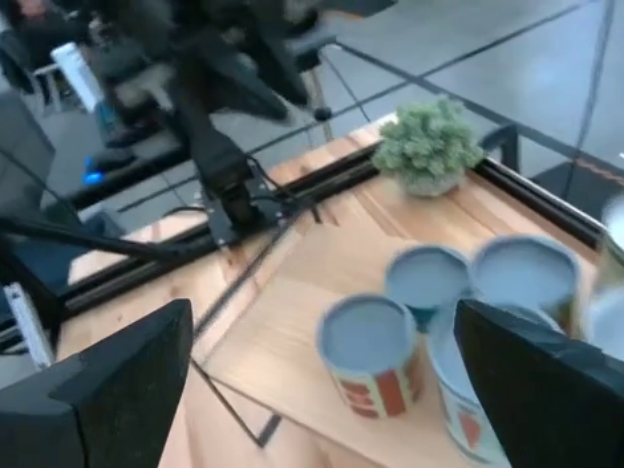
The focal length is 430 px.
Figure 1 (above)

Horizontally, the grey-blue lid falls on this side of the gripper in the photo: right
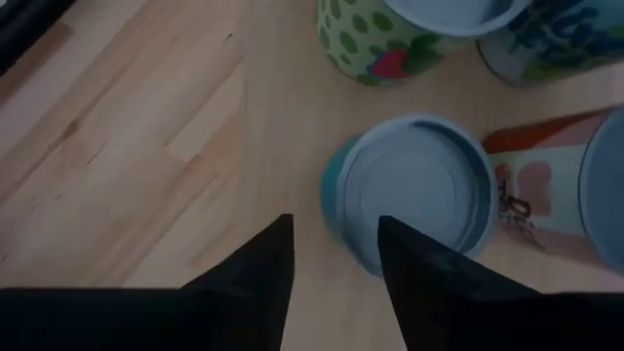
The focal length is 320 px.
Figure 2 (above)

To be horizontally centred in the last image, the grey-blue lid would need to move left.
